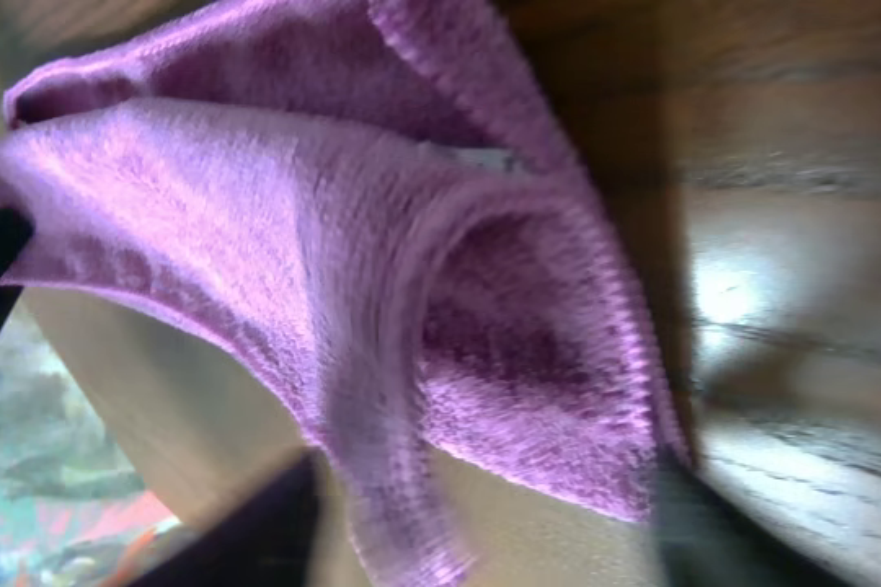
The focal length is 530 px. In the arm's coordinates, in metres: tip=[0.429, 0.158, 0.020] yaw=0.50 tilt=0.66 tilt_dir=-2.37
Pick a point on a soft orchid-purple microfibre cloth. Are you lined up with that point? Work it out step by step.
Soft orchid-purple microfibre cloth: at (408, 279)
Where the gripper would land if it went straight down: (547, 405)
Gap right in the image ≈ -0.016 m
Gap up in the image ≈ 0.035 m
Image right, in the arm's axes = (cos(yaw), sin(yaw)) = (cos(0.50), sin(0.50)) = (0.878, 0.479)
Image up, in the arm's axes = (-sin(yaw), cos(yaw)) = (-0.479, 0.878)
Move = gap right · image right + gap up · image up = -0.016 · (0.878, 0.479) + 0.035 · (-0.479, 0.878) = (-0.031, 0.023) m
Goal = tip + move = (0.429, 0.158) + (-0.031, 0.023) = (0.398, 0.181) m
Length of the move = √((-0.031)² + 0.023²) = 0.039 m
Lined up (within 0.02 m)? 0.039 ≥ 0.02, so no
